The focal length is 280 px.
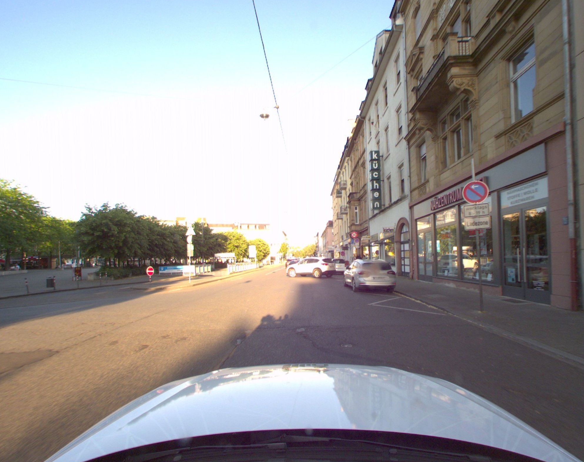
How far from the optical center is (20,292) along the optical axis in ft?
60.4

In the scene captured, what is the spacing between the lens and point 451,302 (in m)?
8.51

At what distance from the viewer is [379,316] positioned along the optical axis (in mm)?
7075

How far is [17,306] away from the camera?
1285cm

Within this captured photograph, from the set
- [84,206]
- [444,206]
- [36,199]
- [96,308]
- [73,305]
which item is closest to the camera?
[96,308]

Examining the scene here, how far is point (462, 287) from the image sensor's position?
1159cm

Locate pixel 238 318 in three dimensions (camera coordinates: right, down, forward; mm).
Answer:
(-1349, 2207, 7156)

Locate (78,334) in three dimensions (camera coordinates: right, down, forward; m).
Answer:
(-4.59, 2.21, 6.15)

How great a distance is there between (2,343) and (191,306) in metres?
4.36

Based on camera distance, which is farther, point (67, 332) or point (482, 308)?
point (482, 308)

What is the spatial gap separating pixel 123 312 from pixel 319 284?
33.3ft

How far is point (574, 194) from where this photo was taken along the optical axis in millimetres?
6773

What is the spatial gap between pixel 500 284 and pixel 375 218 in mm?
17788

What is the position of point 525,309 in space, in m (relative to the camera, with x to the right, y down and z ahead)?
(5.97, 1.98, 6.91)

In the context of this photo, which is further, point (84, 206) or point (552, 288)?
point (84, 206)

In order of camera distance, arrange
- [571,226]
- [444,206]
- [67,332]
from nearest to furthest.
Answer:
[67,332] → [571,226] → [444,206]

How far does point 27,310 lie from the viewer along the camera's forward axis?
35.5 feet

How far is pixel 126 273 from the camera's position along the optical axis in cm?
2914

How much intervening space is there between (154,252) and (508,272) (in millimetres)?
39054

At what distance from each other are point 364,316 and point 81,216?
1198 inches

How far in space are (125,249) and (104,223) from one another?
2.97 meters

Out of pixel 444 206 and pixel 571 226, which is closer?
pixel 571 226

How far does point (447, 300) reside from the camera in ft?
29.4
